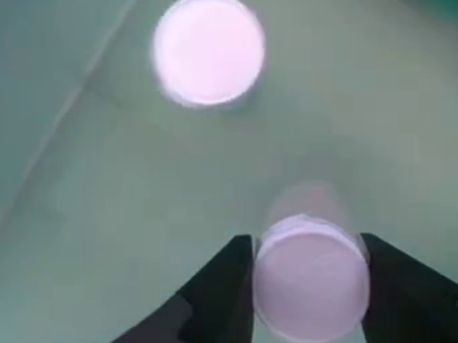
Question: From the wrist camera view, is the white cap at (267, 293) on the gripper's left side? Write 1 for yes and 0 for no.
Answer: 1

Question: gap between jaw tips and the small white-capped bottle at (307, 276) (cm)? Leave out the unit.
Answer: 1.6

